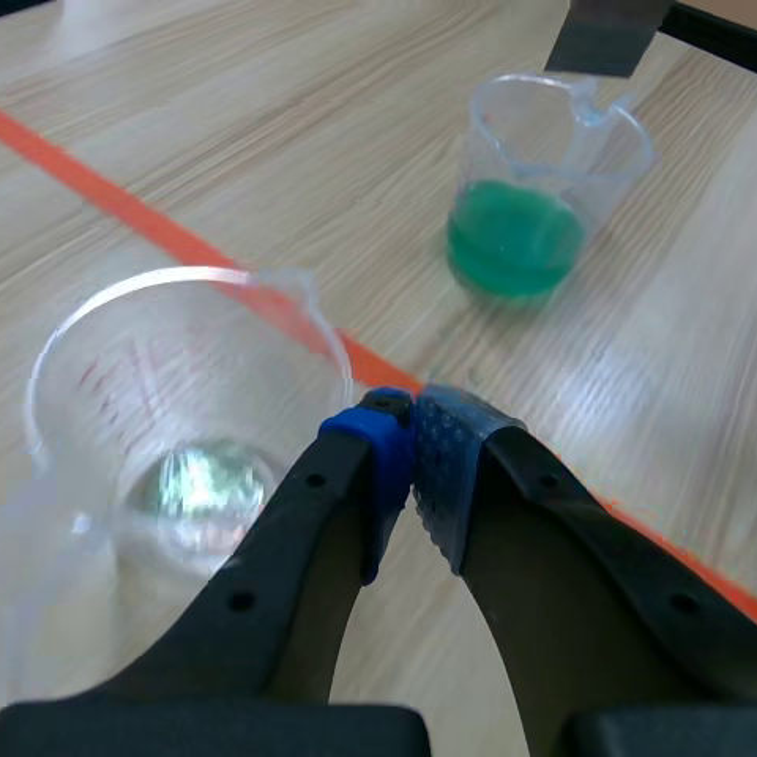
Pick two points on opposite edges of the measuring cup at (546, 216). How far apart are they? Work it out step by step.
Actual size ≈ 11.2 cm
Endpoints: (531, 294), (572, 84)
Size in the image = sqrt((572 - 531)^2 + (294 - 84)^2) = 214 px
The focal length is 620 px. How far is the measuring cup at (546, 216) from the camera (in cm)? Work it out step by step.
Depth = focal length * actual size / size in the image = 620 * 11.2 / 214 = 32.4 cm
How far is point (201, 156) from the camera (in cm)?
38.5
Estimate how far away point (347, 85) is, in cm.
46.0
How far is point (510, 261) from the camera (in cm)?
32.3
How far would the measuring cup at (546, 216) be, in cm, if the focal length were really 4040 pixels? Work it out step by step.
Depth = focal length * actual size / size in the image = 4040 * 11.2 / 214 = 211.4 cm
